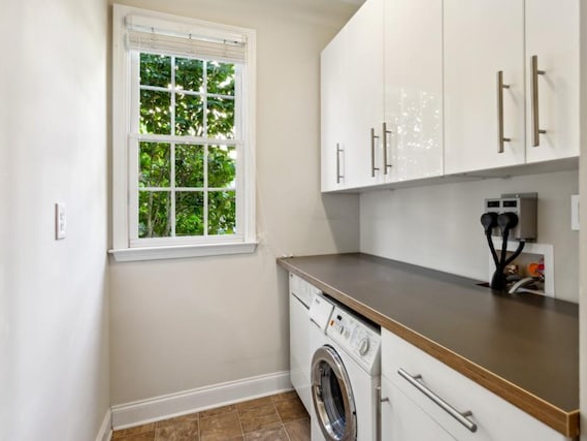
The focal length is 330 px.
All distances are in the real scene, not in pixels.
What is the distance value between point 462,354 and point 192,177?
1.89m

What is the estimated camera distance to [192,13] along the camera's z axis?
2100 mm

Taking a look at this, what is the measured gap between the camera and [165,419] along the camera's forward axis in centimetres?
205

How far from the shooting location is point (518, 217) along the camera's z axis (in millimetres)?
1258

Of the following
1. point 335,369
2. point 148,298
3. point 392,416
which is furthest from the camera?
point 148,298

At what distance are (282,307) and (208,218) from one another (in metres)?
0.79

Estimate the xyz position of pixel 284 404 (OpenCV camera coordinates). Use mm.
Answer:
(-56, 1185, 2145)

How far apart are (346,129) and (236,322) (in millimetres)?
1430

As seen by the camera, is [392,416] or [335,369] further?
[335,369]

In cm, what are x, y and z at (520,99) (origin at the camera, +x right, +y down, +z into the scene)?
(67, -35, 95)

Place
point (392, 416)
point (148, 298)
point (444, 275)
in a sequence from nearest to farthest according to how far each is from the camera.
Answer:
1. point (392, 416)
2. point (444, 275)
3. point (148, 298)

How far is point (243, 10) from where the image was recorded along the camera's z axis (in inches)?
86.9

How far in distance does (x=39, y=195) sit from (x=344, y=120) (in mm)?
1569

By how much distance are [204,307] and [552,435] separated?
189cm

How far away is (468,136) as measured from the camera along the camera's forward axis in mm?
1132

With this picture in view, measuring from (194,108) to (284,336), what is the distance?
165 cm

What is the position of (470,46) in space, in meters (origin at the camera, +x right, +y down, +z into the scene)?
(0.61, -0.59, 1.11)

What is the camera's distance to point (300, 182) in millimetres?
2353

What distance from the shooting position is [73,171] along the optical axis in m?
1.36

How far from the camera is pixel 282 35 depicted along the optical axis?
2.29 meters

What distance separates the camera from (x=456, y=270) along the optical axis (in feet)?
5.40

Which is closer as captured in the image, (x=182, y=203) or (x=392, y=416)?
(x=392, y=416)
